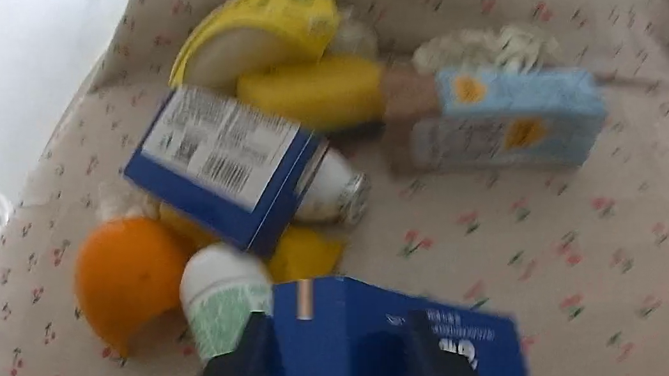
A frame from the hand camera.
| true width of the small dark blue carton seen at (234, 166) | 2 inches |
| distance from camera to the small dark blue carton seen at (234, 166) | 6 inches |
